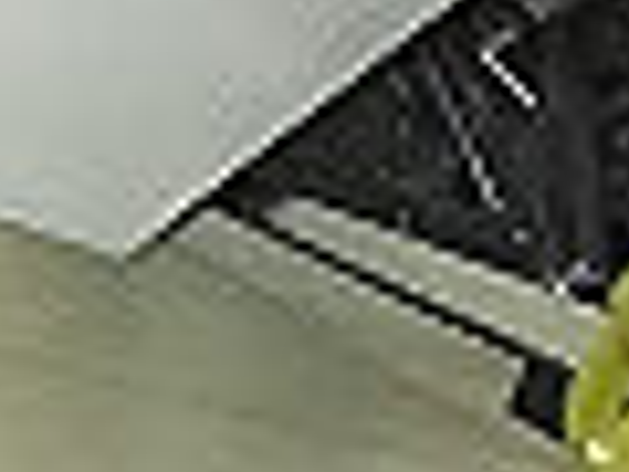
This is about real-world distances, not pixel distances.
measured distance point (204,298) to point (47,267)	191 mm
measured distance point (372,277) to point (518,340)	162 mm
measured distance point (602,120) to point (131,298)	661 mm
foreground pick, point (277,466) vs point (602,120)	point (277,466)
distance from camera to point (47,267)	1024 mm
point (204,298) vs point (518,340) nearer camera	point (518,340)
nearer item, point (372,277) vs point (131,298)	point (372,277)
